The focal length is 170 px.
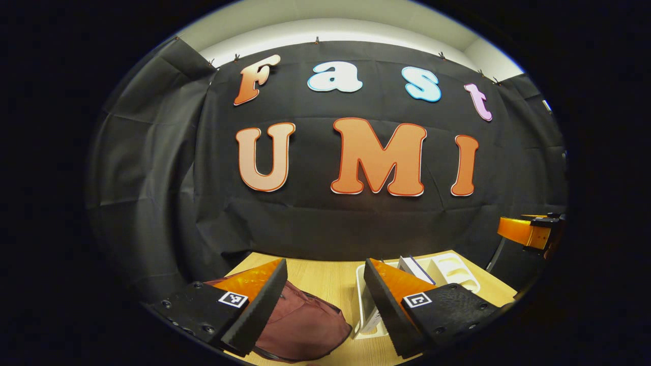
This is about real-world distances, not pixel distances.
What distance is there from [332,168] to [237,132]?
0.51 m

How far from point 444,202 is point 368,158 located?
442 mm

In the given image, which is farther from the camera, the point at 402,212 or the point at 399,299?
the point at 402,212

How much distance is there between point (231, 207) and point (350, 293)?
2.364 ft

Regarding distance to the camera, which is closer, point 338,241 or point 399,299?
point 399,299

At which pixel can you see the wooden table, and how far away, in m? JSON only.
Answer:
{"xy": [325, 276], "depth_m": 0.607}

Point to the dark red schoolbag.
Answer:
(305, 325)

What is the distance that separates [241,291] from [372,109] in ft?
2.38

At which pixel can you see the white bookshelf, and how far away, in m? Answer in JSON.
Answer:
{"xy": [447, 267], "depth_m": 0.365}

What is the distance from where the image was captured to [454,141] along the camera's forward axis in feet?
1.85

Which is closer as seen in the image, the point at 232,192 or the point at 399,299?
the point at 399,299

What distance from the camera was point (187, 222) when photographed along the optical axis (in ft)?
1.94

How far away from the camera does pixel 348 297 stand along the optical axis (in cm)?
46.1

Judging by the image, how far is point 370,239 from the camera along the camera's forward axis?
2.215ft

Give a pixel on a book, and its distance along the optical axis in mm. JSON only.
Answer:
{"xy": [415, 267], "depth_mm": 320}

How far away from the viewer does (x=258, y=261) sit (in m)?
0.69

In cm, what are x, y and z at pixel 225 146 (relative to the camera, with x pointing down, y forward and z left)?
(-22.9, 69.7, 50.4)

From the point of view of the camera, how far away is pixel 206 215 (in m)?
0.67

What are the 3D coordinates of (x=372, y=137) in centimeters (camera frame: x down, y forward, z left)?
(-21.6, 59.7, -18.7)

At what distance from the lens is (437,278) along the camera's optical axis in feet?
1.14

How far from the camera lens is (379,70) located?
556 mm
